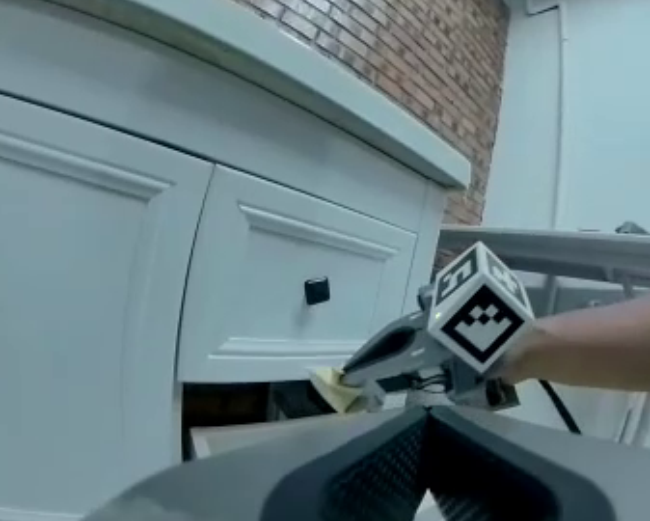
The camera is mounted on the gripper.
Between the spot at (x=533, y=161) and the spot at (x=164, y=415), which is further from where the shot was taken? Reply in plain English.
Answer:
My answer is the spot at (x=533, y=161).
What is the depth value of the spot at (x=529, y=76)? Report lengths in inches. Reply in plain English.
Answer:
41.7 inches.
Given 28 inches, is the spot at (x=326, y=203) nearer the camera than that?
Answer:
yep
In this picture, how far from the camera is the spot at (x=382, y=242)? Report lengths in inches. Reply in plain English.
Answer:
15.6 inches.
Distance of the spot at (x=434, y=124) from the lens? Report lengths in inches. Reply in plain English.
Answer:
It's 39.5 inches away.
